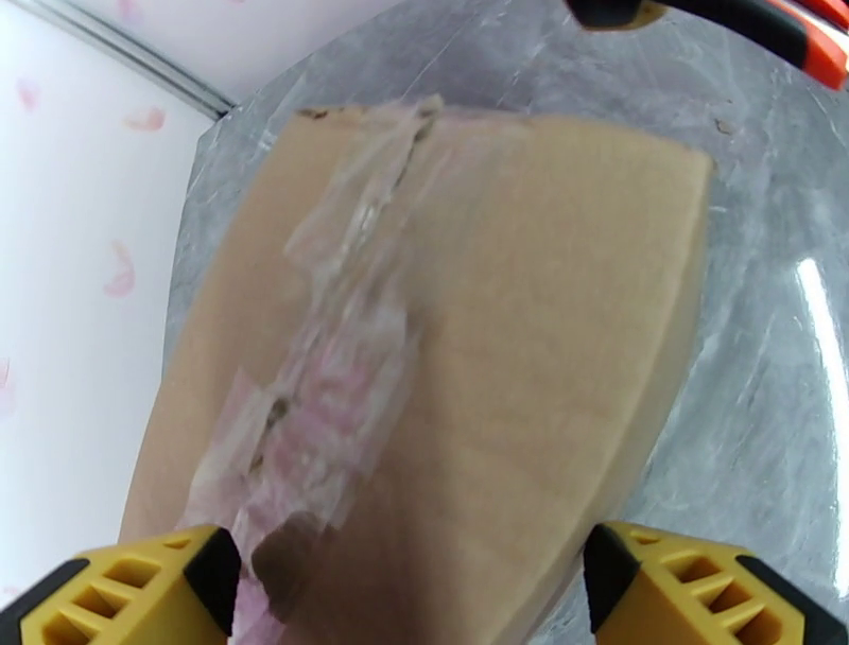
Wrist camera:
Q1. How far is the brown taped cardboard box seen at [509, 319] displaced vertically from the end effector's aim, in the end effector frame (inches)?
A1. About 1.9 inches up.

Q2. Robot, how far forward along the gripper's axis is the brown taped cardboard box seen at [509, 319] from your fingertips (inches)?
A2. About 0.7 inches.

